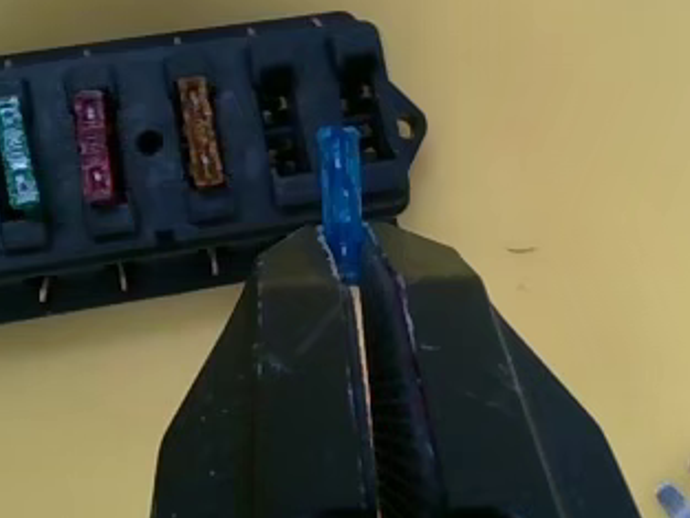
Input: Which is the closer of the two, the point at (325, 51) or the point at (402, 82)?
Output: The point at (325, 51)
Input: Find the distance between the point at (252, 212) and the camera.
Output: About 0.155 m
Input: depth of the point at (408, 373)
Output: About 0.070 m
